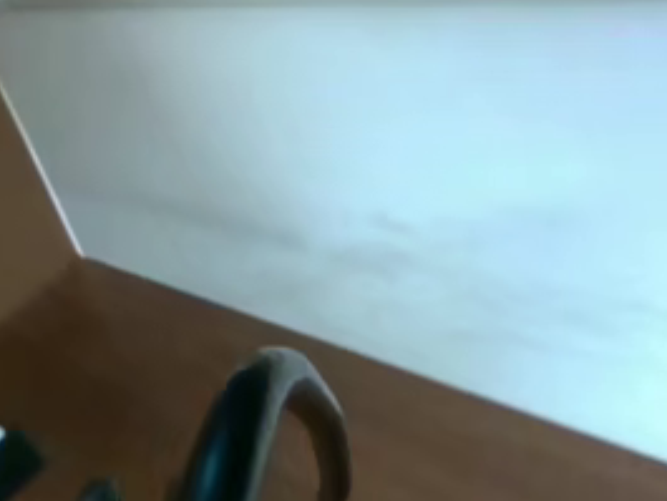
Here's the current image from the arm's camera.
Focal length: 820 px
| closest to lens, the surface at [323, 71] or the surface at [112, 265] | the surface at [323, 71] |
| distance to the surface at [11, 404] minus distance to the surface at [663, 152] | 32.9 centimeters |
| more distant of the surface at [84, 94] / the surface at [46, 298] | the surface at [46, 298] |
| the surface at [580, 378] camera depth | 67.9 centimeters |
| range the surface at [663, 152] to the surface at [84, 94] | 56.1 centimeters |
